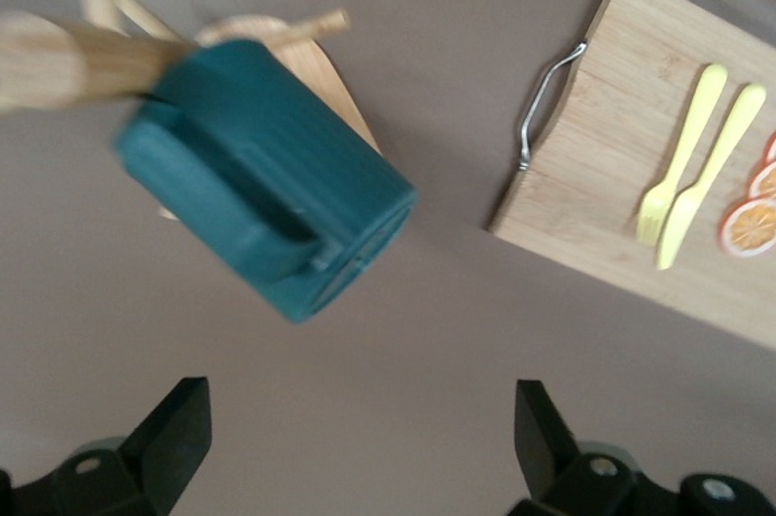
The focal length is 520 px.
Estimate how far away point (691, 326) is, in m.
0.514
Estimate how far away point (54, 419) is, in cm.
47.7
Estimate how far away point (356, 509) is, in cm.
53.6
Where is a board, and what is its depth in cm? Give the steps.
Position in the image: (606, 145)
Endpoints: (638, 293), (763, 43)
Size in pixels = √((763 − 638)² + (293 − 43)²) = 280 px
Physical size ≈ 23.8 cm
Depth = focal length × physical size ÷ size in pixels = 520 × 23.8 ÷ 280 = 44.2 cm
